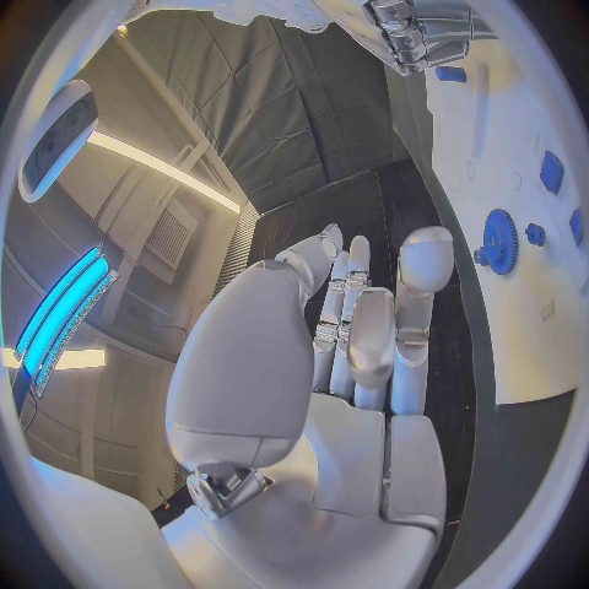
Seen from the camera, the point at 376,226 lies at a depth of 32.4 in.
Seen from the camera, the point at 373,241 lies at a depth of 31.3 in.
Seen from the camera, the point at 275,167 lies at a depth of 43.1 in.
Seen from the camera, the point at 416,160 lies at a depth of 13.4 in.
